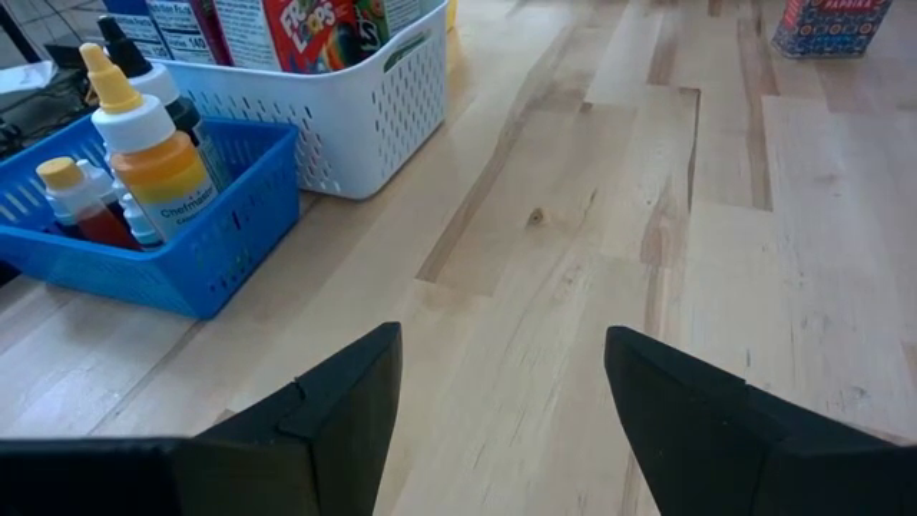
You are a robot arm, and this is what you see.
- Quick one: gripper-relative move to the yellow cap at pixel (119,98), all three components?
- left by 15.3 centimeters, up by 5.5 centimeters and forward by 10.5 centimeters
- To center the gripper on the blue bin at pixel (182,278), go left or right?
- left
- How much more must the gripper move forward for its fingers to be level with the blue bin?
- 9.5 centimeters
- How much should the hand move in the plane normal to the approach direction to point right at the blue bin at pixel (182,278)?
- left by 13.6 centimeters and down by 2.2 centimeters
